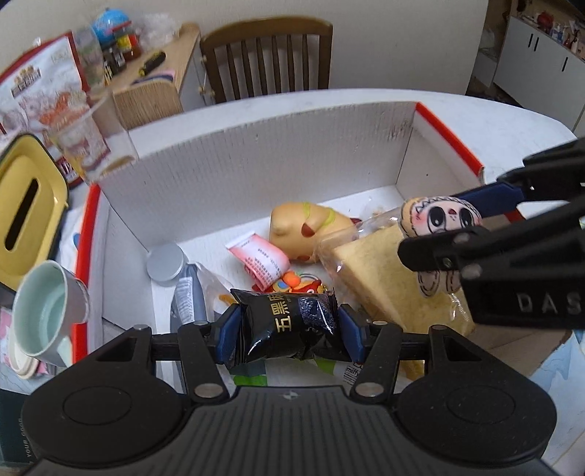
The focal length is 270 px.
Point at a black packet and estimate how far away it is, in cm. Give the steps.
Pixel: (281, 324)
Opposite edges: (283, 292), (286, 356)
Apparent size = √((286 − 283)² + (356 − 292)²) = 64 px
Real size ≈ 3.4 cm
Distance = focal length × real size ÷ apparent size = 270 × 3.4 ÷ 64 = 14.3 cm
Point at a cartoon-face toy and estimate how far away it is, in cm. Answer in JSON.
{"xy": [425, 215], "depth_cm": 13.0}
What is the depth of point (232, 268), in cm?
24.1
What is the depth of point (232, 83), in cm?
87.0
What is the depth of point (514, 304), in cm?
5.5
